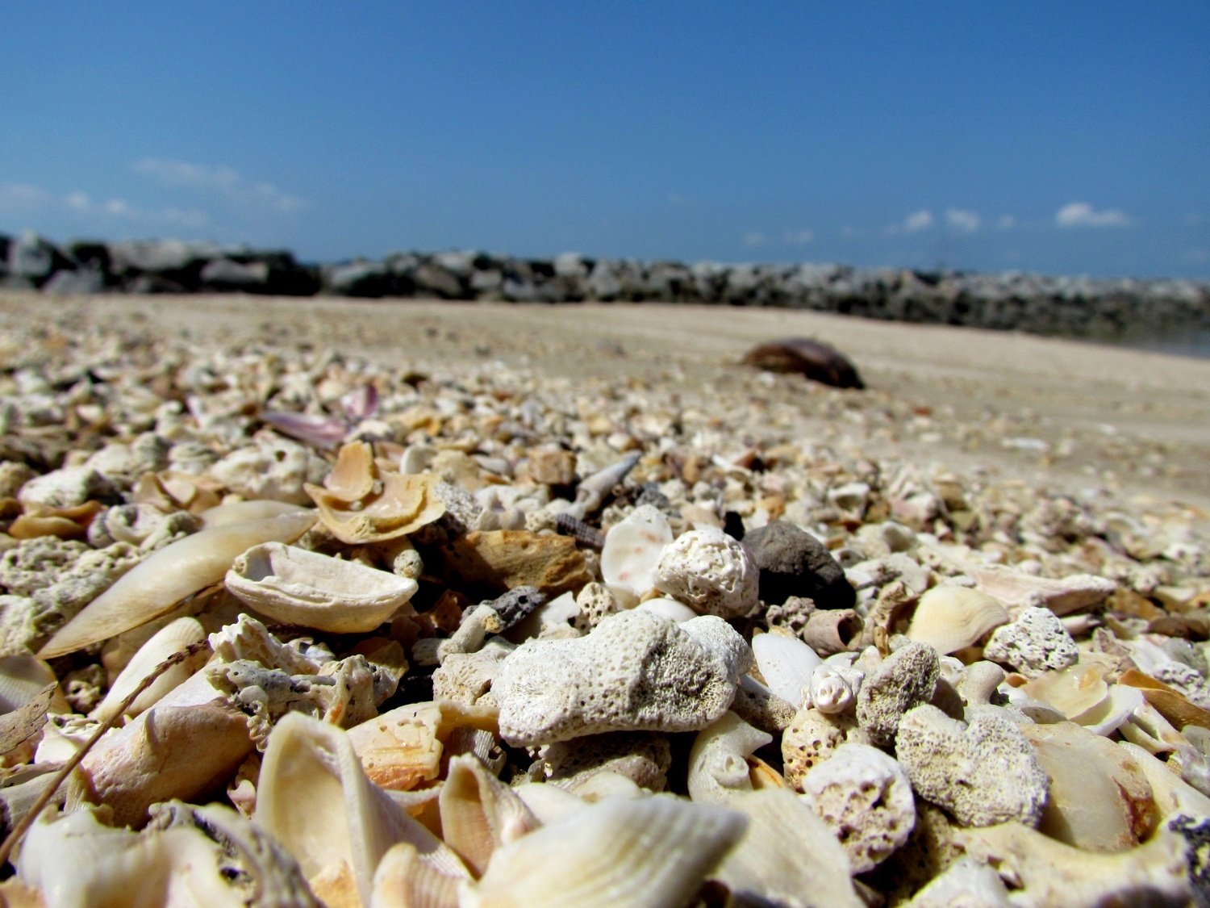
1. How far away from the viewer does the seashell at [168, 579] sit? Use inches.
Approximately 6.5 in.
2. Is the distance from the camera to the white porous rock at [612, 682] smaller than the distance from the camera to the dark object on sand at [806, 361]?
yes
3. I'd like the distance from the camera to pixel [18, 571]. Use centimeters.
Pixel [18, 571] sits about 18.2 cm away.
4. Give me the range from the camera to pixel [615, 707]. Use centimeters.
Estimated at 13.5 cm.
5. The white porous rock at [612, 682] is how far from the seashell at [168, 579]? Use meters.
About 0.078 m apart.
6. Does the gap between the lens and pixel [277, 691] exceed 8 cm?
yes
